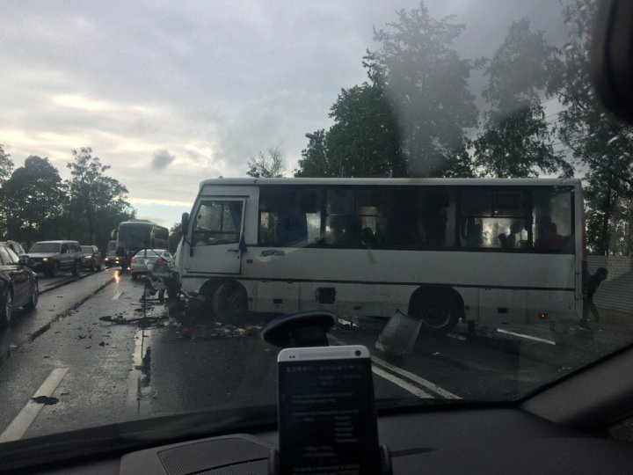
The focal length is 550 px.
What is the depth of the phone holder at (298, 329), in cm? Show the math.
Edge pixels: (261, 331), (333, 327)
Actual size ≈ 25.1 cm
Size in pixels = √((333 - 261)² + (331 - 327)²) = 72 px
Distance from the camera = focal length × actual size / size in pixels = 550 × 25.1 / 72 = 191.7 cm
